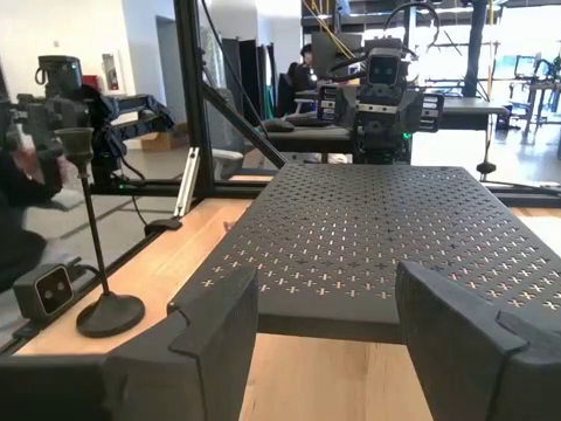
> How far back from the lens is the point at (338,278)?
About 214 millimeters from the camera.
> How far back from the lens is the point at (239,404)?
About 83 millimeters from the camera.
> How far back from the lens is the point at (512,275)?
About 208 millimeters from the camera.
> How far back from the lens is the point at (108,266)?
About 548 millimeters from the camera.
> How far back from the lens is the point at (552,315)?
About 173 millimeters from the camera.
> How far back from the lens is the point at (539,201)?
About 685 millimeters from the camera.
